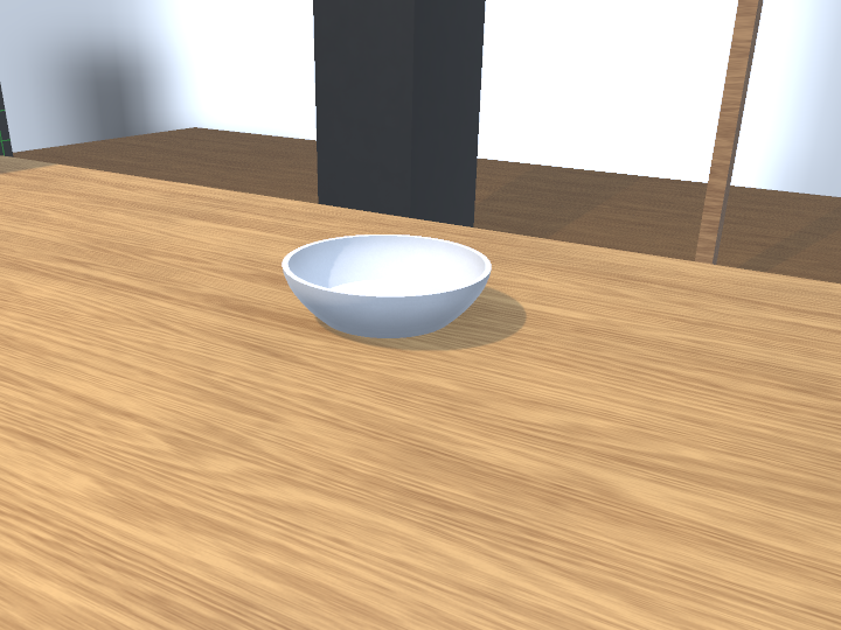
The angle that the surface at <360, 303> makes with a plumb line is 16°.
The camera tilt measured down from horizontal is 21°.
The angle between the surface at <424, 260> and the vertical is 31°.
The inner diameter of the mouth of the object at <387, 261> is 87 millimetres.
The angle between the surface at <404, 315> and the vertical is 29°.
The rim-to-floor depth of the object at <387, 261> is 19 millimetres.
